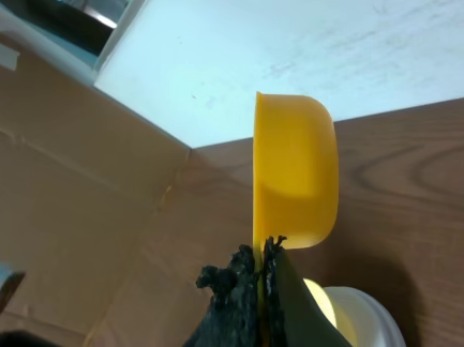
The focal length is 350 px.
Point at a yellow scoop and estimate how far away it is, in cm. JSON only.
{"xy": [294, 141], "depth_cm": 11.1}
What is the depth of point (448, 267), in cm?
33.3
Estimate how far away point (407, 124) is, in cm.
46.9
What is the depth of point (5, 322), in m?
0.839
